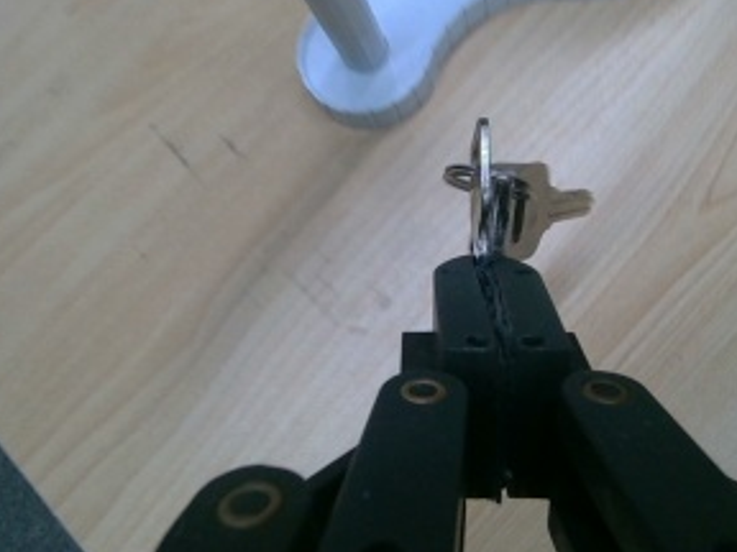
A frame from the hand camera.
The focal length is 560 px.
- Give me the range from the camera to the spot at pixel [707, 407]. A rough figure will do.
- Roughly 8 inches.
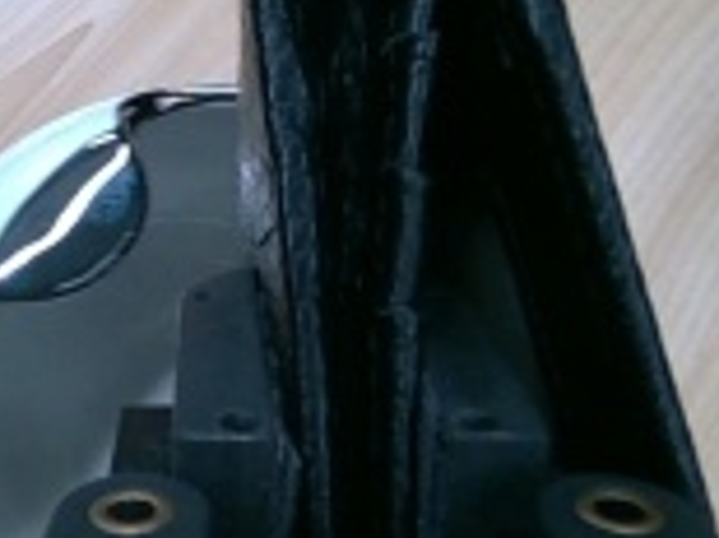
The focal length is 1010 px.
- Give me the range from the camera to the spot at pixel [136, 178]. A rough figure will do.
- Roughly 7 inches.
